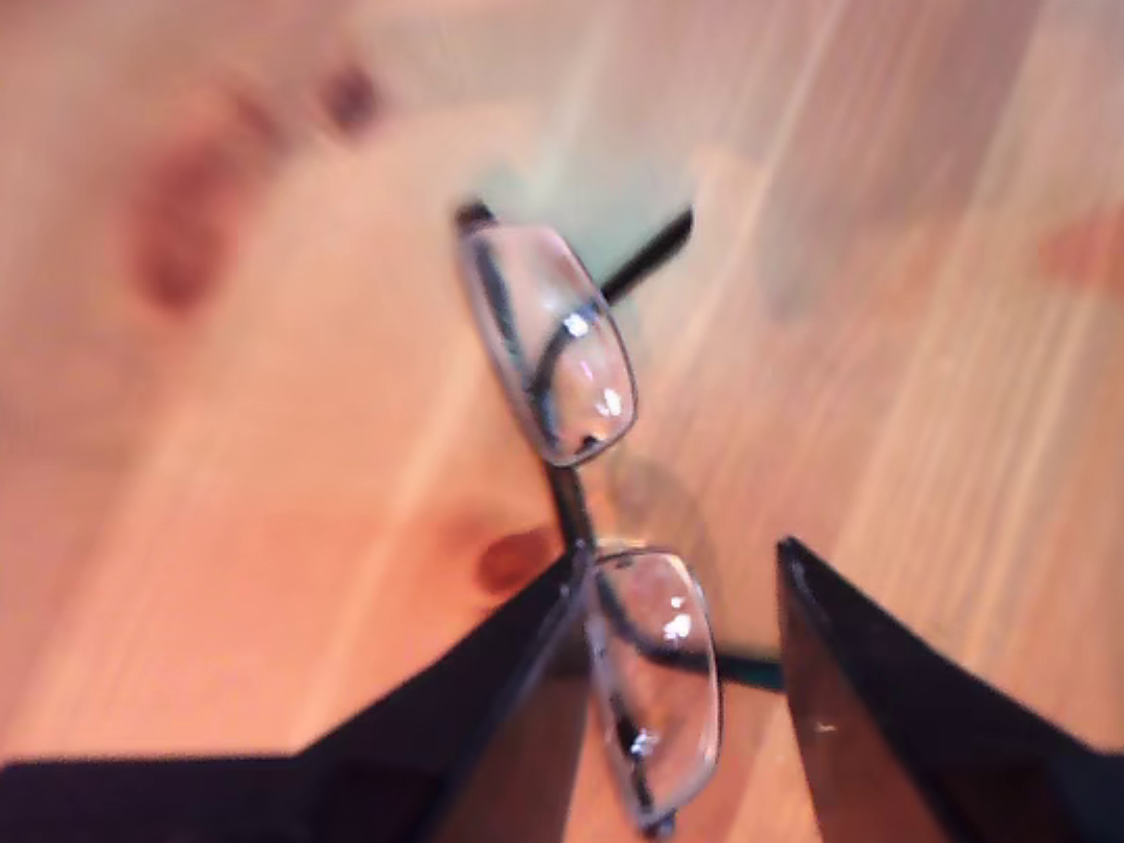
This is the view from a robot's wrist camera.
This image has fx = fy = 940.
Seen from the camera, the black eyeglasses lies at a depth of 20 cm.
